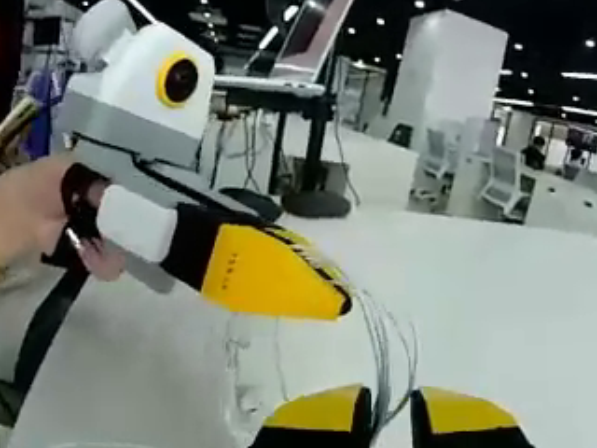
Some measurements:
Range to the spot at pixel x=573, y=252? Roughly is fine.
Measured from the camera, the spot at pixel x=573, y=252 is 0.60 m away.
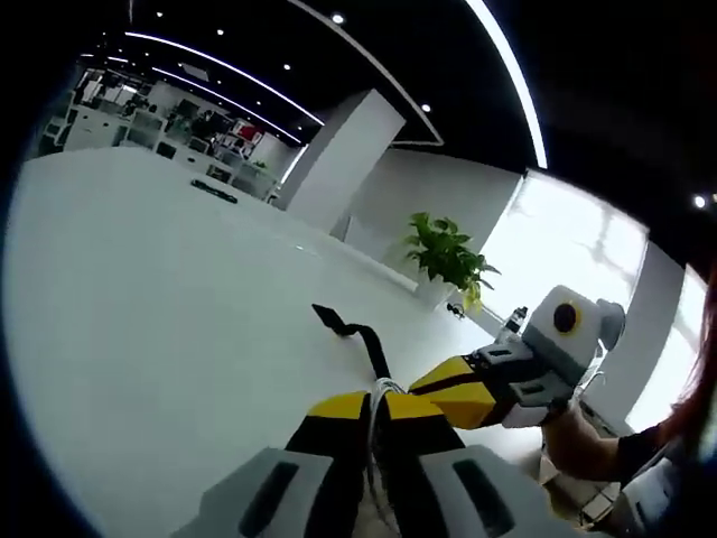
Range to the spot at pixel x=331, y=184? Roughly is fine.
Measured from the camera, the spot at pixel x=331, y=184 is 2.70 m away.
